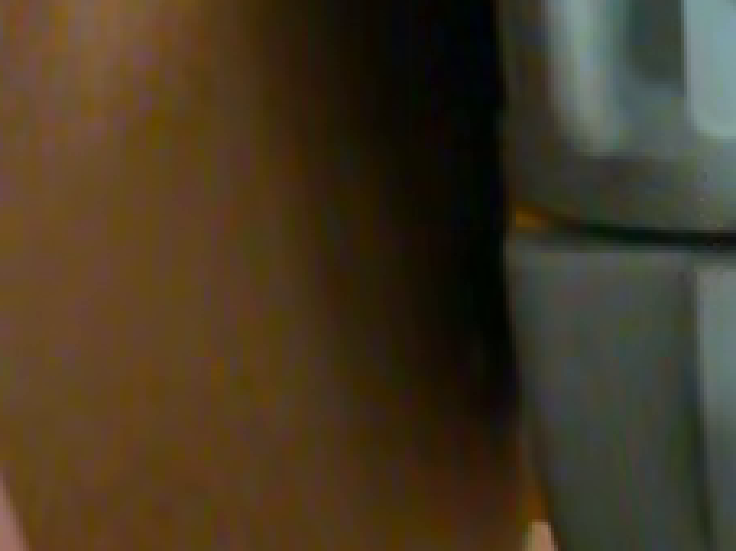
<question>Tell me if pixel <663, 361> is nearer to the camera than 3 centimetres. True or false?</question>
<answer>false</answer>
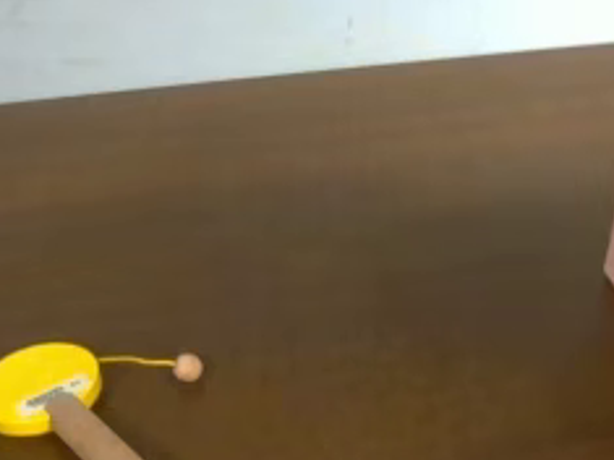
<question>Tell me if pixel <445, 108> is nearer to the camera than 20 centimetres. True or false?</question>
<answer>false</answer>
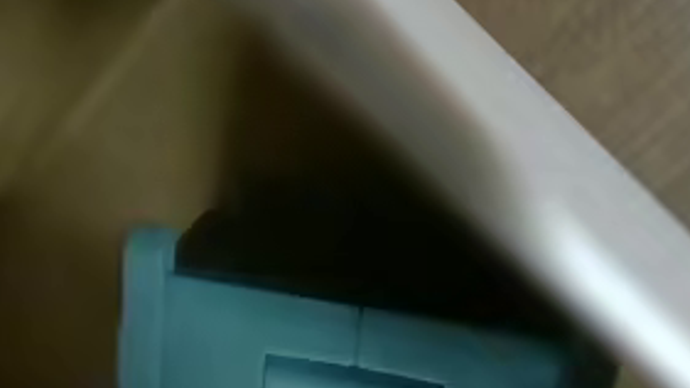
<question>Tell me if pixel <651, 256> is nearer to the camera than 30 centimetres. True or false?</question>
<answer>true</answer>
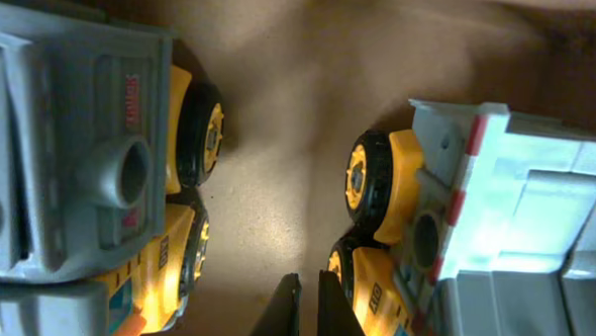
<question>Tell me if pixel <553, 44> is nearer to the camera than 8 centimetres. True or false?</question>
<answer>false</answer>
